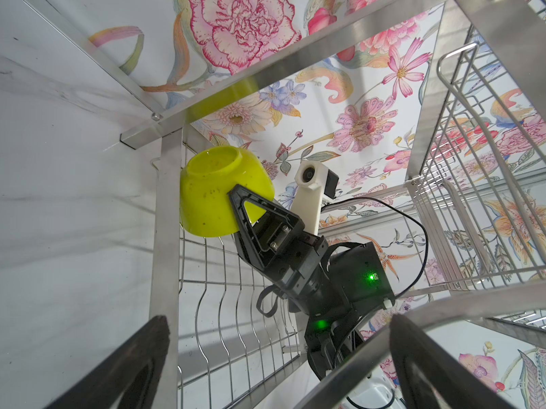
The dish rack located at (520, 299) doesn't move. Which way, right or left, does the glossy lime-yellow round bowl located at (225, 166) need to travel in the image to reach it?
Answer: right
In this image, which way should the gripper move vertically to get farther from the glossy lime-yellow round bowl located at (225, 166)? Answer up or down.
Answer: down
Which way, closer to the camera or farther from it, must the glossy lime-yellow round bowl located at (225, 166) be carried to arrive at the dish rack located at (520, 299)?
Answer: closer
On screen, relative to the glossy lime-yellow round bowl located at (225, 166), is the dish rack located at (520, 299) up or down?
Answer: down
